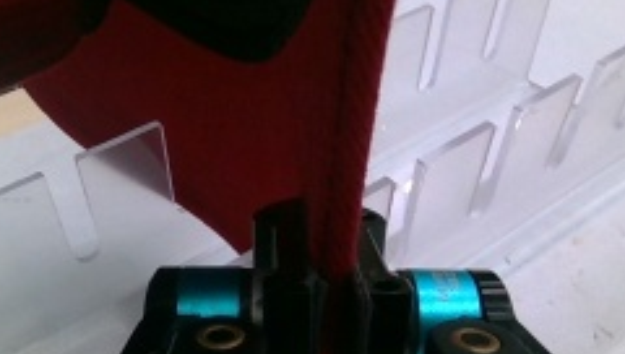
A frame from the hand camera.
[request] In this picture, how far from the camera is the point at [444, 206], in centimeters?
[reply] ~19 centimeters
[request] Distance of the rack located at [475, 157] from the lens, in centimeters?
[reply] ~18 centimeters
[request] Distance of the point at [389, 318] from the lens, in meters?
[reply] ~0.08 meters
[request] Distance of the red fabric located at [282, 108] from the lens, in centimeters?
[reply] ~9 centimeters
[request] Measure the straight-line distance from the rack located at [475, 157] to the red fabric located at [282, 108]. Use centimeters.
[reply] ~10 centimeters
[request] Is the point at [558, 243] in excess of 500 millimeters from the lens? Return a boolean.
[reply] false
